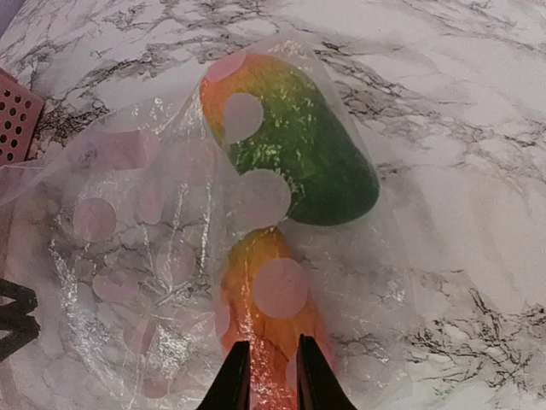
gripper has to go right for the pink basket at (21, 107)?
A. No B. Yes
A
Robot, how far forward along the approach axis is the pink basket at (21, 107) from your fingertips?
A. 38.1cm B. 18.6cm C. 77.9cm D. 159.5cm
B
